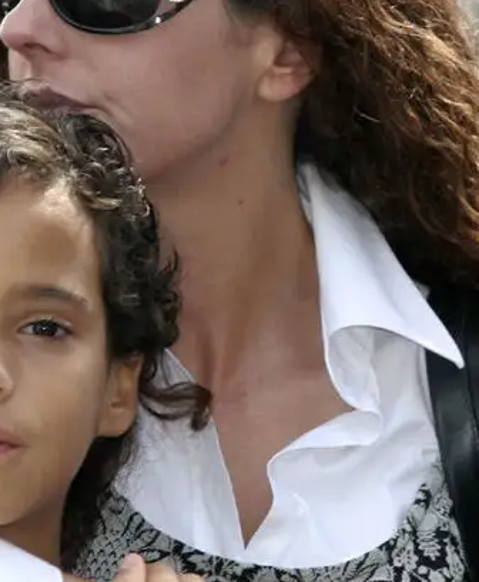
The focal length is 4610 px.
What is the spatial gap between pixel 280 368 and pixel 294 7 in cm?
45

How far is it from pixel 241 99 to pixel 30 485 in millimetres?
1174

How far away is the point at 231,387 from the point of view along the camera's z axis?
5752mm

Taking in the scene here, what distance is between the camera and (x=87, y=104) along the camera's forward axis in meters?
5.43

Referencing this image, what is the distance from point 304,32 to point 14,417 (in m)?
1.31

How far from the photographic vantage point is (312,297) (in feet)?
19.5

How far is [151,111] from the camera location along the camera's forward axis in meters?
5.47

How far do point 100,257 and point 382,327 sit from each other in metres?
0.68

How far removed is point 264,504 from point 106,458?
26cm

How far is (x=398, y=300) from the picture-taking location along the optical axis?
5650 mm

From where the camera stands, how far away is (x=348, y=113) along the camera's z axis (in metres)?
6.04

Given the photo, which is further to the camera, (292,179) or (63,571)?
(292,179)

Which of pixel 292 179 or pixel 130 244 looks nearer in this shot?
pixel 130 244

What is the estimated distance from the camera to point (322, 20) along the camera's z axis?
5.84 m

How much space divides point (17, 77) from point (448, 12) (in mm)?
886

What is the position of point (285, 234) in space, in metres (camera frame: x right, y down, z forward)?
(0.06, -0.07, 5.94)

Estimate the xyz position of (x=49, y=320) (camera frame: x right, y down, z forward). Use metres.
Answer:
(-0.20, 0.03, 4.77)

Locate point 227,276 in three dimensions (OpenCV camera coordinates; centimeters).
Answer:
(-2, -2, 583)

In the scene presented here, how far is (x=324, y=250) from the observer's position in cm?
578

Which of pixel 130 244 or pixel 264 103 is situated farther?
pixel 264 103

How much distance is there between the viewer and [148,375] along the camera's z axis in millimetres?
5328
